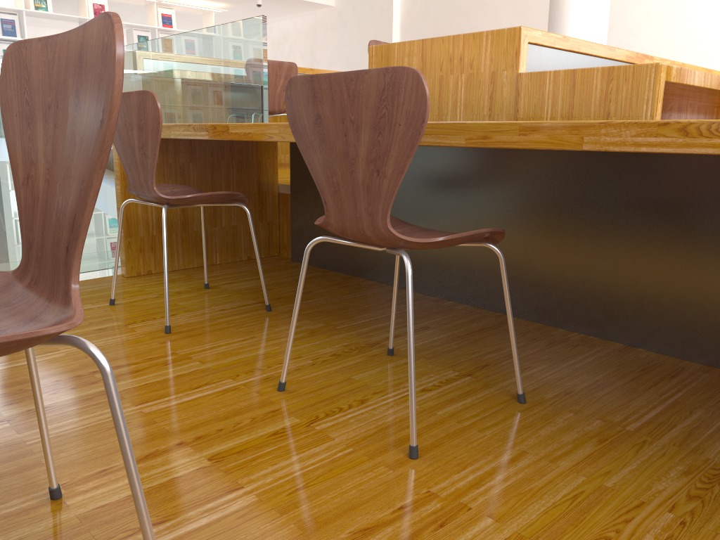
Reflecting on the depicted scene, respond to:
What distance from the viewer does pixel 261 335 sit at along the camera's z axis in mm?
1830

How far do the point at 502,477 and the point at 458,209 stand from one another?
1217mm

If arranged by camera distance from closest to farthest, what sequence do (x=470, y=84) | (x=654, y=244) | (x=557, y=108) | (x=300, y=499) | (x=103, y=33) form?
(x=103, y=33)
(x=300, y=499)
(x=654, y=244)
(x=557, y=108)
(x=470, y=84)

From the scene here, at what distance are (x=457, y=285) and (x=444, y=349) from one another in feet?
1.68

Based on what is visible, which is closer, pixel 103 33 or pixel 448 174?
pixel 103 33

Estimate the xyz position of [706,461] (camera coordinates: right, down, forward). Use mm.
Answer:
(637, 352, 1145)

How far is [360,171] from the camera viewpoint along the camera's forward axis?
3.84 feet

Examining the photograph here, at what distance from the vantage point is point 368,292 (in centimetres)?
235

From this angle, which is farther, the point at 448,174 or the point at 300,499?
the point at 448,174

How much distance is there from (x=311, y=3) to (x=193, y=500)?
28.2 feet

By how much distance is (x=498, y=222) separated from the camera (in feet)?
6.70

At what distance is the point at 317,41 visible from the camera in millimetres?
9108

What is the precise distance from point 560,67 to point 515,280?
3.02 ft

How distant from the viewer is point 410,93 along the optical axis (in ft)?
3.42

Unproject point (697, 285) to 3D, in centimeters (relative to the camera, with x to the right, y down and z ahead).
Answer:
(88, 4, 162)

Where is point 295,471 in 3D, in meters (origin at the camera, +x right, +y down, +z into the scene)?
(-0.11, 0.35, 1.09)

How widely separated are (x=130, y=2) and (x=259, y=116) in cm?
654

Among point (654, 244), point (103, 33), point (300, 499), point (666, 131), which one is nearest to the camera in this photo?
point (103, 33)

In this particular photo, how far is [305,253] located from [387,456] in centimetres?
46

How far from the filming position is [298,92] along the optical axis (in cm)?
125

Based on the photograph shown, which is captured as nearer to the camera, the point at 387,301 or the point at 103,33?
the point at 103,33

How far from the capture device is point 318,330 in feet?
6.18

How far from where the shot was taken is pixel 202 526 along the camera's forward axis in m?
0.94
